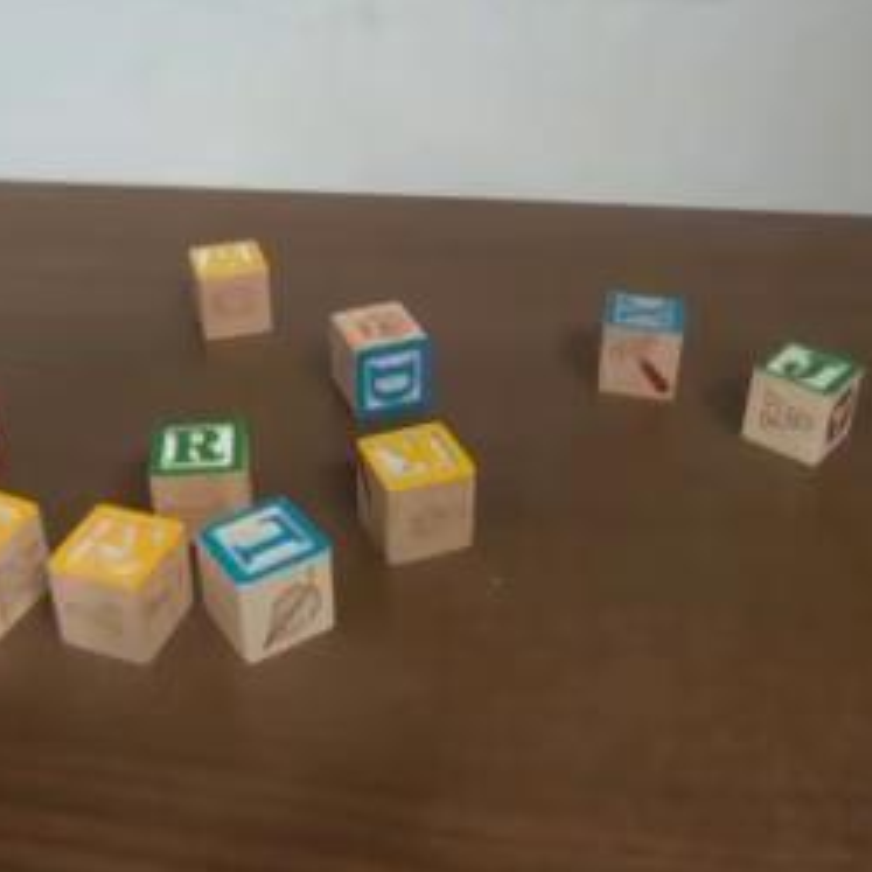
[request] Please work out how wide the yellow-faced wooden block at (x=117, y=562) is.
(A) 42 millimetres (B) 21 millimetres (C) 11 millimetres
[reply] (A)
